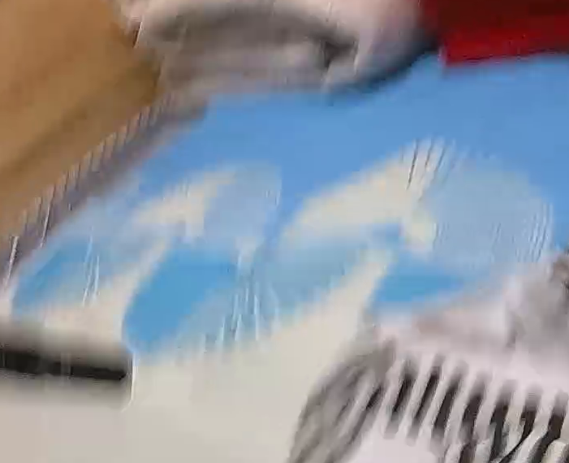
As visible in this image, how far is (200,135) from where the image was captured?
0.985 meters

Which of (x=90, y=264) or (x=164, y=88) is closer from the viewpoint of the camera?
(x=90, y=264)

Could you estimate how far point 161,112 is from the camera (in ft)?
3.824

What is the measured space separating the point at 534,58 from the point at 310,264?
0.448 m

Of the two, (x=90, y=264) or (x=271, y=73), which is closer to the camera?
(x=90, y=264)

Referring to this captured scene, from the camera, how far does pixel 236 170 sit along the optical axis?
78.7 cm

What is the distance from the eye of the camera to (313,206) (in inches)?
24.21

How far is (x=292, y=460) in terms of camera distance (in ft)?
1.158

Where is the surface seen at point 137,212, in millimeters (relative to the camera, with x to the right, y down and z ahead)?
(-202, -31, 824)

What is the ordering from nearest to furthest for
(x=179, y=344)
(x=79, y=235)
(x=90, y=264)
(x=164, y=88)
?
(x=179, y=344)
(x=90, y=264)
(x=79, y=235)
(x=164, y=88)

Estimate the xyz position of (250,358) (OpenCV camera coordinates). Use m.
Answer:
(-0.026, 0.096, 0.455)

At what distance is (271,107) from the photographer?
0.953 meters

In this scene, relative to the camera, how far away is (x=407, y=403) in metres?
0.333

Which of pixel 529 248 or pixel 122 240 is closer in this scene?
pixel 529 248

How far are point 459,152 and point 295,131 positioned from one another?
28.2cm

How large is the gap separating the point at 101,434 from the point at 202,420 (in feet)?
0.331

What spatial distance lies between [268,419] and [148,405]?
0.392 feet

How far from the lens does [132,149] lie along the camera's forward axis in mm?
1088

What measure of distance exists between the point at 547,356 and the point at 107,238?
624mm

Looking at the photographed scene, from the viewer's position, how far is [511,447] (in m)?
0.284

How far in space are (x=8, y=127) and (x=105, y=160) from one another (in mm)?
196

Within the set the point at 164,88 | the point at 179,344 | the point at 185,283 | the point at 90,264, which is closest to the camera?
the point at 179,344

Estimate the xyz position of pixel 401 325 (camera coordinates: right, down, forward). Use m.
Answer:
(0.077, 0.061, 0.391)
